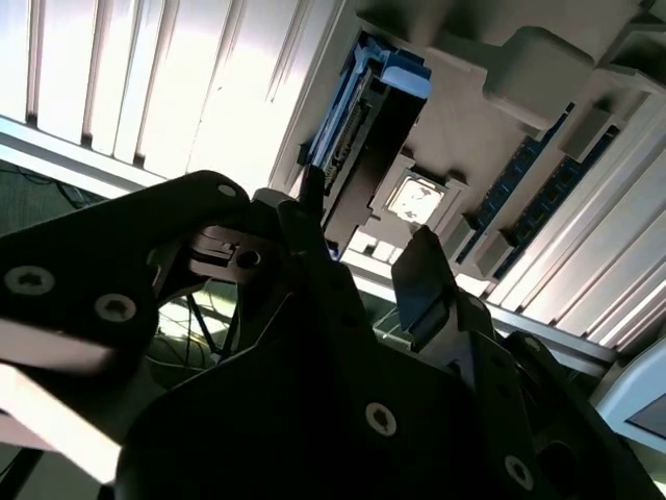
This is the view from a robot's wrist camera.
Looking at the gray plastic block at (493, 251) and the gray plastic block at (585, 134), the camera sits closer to the gray plastic block at (585, 134).
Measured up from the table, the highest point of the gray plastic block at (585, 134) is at 30 mm.
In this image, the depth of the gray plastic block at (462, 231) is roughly 321 mm.
